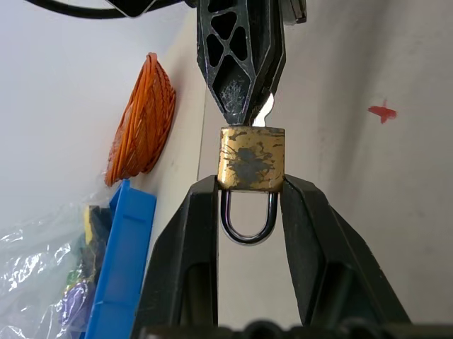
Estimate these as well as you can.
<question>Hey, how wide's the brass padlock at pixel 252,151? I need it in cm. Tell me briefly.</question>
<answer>The brass padlock at pixel 252,151 has a width of 2.1 cm.</answer>
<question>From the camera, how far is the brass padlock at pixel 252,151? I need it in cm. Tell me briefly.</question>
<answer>The depth of the brass padlock at pixel 252,151 is 9.3 cm.</answer>
